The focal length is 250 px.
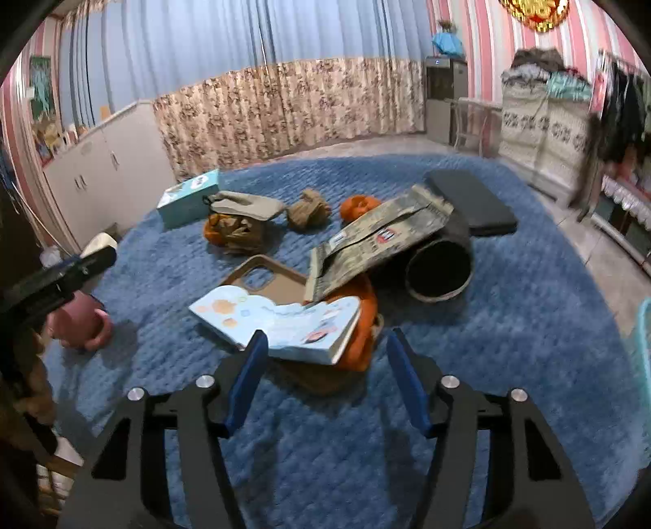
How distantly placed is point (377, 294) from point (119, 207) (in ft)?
6.560

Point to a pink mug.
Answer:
(81,325)

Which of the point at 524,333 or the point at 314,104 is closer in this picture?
the point at 524,333

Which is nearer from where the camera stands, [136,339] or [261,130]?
[136,339]

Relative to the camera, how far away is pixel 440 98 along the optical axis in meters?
2.051

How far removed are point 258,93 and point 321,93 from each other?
627 millimetres

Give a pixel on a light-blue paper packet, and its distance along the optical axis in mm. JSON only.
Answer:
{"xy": [276, 321], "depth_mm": 180}

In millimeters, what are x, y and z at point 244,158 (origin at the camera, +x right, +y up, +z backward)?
(-780, 1041, -2146)

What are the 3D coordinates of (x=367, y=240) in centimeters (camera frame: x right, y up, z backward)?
(3.1, 2.0, -18.6)

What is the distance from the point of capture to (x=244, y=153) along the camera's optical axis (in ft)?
6.920

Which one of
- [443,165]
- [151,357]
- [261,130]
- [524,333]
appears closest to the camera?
[524,333]

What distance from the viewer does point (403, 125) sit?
247.7cm

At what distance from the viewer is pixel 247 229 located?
0.804 ft

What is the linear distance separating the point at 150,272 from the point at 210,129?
2.173 metres

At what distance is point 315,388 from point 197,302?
12.2 cm

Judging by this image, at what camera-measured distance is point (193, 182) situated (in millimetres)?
348

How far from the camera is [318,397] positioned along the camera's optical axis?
14.2 centimetres

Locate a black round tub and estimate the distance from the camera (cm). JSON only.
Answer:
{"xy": [440, 272], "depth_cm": 17.5}

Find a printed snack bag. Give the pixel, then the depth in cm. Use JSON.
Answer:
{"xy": [374, 240], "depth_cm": 18.0}

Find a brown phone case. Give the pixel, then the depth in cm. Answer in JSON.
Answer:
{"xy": [265, 279], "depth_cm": 23.0}

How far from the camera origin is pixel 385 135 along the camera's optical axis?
252.6 cm

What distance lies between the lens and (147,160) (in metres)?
1.346
